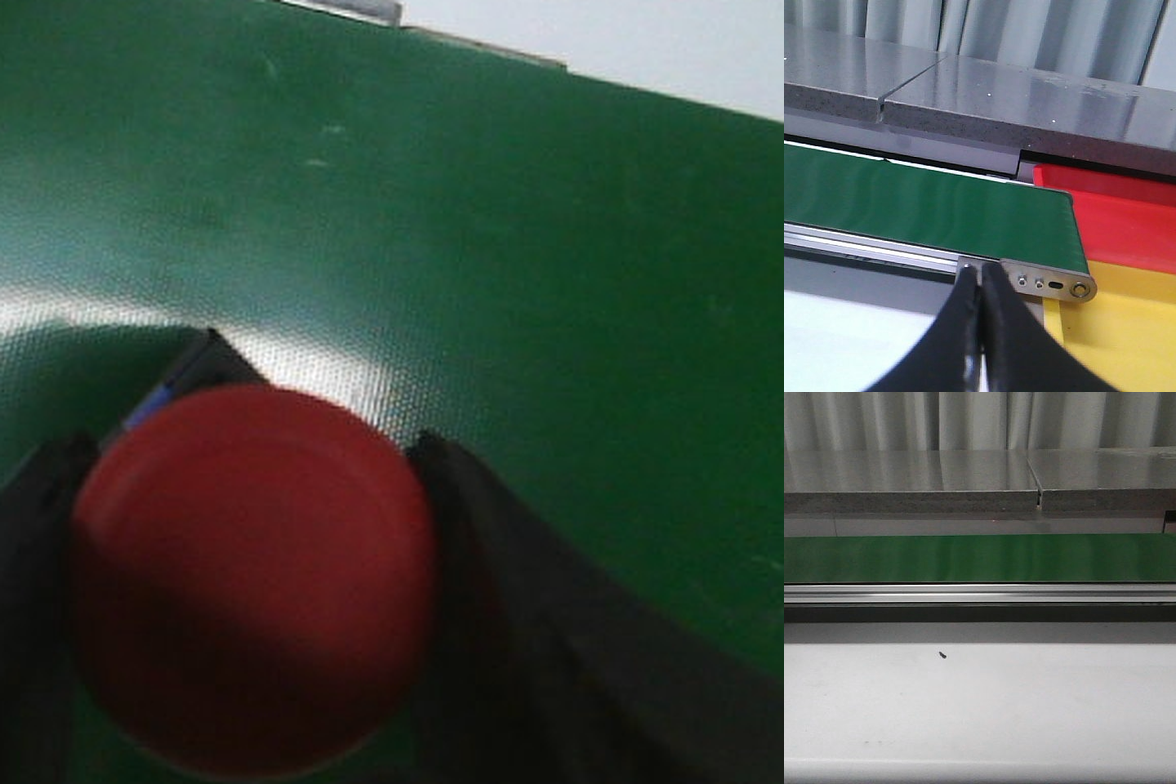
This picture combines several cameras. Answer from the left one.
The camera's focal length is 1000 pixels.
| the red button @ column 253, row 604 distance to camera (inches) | 3.8 |
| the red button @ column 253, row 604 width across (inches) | 1.5 |
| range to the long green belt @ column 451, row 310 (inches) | 7.1 |
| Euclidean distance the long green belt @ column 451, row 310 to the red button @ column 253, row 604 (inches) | 3.7 |
